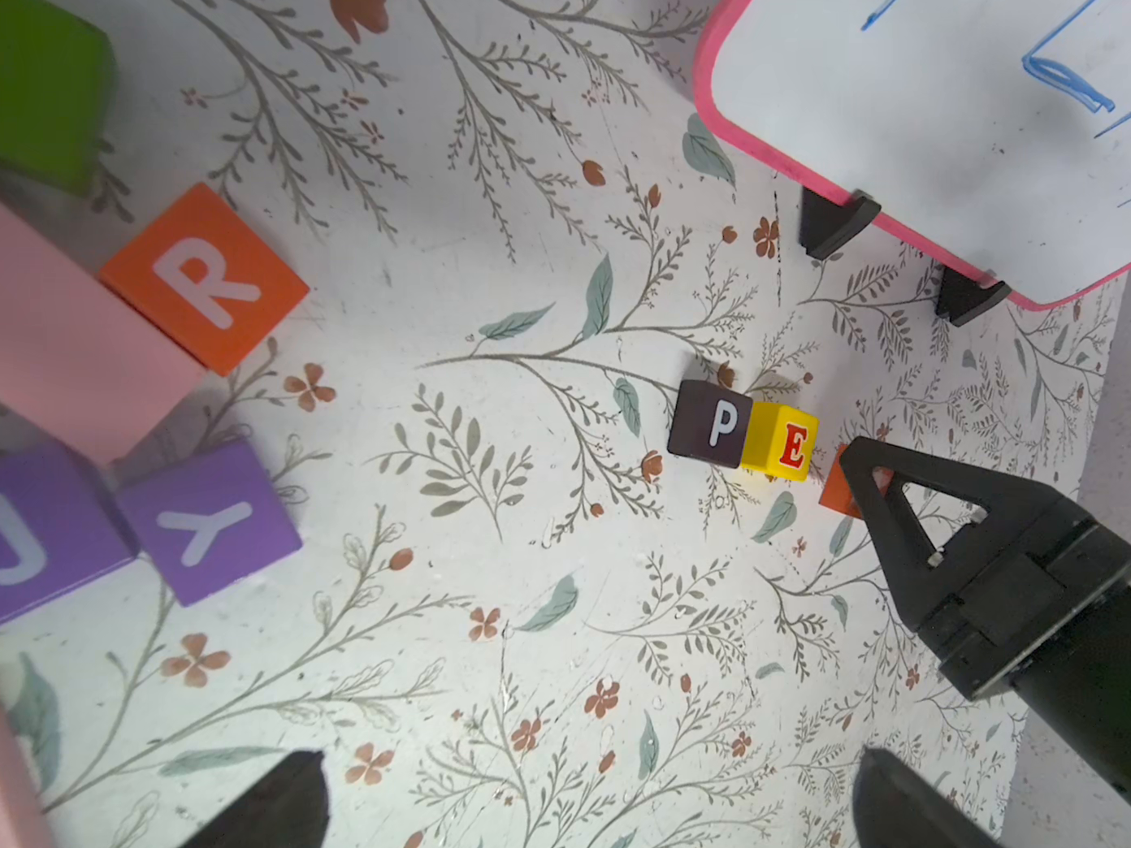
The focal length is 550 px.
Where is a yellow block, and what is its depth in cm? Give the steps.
Location: (779, 448)
Opposite edges: (773, 475), (787, 406)
Span in the image = √((787 − 773)² + (475 − 406)²) = 70 px
Physical span ≈ 2.9 cm
Depth = focal length × physical span ÷ span in the image = 550 × 2.9 ÷ 70 = 22.8 cm
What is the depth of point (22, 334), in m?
0.111
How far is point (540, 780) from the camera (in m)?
0.223
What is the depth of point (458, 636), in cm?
19.2
